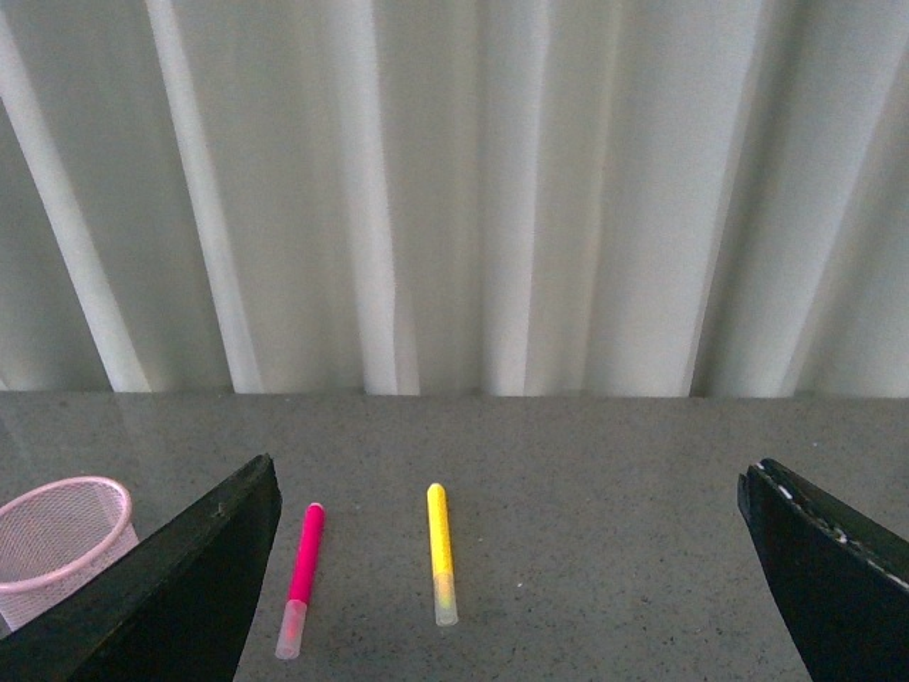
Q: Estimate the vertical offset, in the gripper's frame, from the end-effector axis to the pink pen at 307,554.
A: down by 285 millimetres
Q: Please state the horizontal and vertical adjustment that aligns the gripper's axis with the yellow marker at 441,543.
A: left by 20 millimetres; down by 283 millimetres
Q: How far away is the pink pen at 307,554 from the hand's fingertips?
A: roughly 380 millimetres
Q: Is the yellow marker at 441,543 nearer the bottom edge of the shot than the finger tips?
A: yes
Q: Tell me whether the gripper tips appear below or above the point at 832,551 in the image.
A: above
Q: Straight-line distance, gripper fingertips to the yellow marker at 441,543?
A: roughly 364 millimetres
